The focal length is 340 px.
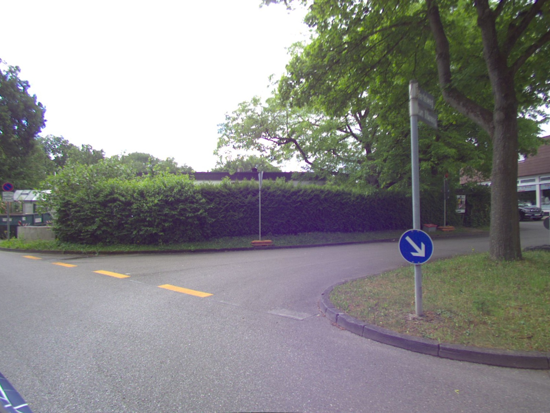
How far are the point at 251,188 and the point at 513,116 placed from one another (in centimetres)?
990

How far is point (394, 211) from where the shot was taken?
1834 cm

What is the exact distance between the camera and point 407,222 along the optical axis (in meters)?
18.8

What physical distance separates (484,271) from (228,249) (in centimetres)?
897

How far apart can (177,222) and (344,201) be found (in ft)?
26.5

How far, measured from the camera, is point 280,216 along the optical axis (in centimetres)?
1555

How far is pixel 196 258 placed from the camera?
11066 mm

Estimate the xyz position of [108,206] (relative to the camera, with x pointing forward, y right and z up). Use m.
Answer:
(13.60, -6.69, -0.01)

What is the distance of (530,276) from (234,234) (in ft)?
34.9

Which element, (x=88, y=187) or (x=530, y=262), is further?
(x=88, y=187)

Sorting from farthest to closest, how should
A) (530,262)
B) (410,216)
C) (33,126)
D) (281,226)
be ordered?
(33,126) > (410,216) > (281,226) > (530,262)

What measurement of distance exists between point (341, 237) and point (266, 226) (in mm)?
3760

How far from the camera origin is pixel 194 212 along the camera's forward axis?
45.4ft

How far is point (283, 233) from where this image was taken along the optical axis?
1577 centimetres

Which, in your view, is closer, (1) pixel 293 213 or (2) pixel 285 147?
(1) pixel 293 213

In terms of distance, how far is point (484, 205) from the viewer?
2062 centimetres

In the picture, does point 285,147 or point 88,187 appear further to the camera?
point 285,147

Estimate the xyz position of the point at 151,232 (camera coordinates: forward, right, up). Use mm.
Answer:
(13350, -4855, -974)

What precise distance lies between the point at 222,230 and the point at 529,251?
10.4 metres

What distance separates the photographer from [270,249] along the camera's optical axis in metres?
13.9

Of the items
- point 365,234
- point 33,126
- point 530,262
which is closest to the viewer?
point 530,262

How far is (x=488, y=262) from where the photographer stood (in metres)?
6.90

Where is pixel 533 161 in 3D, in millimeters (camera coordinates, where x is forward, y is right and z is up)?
(31622, 23267, 3896)
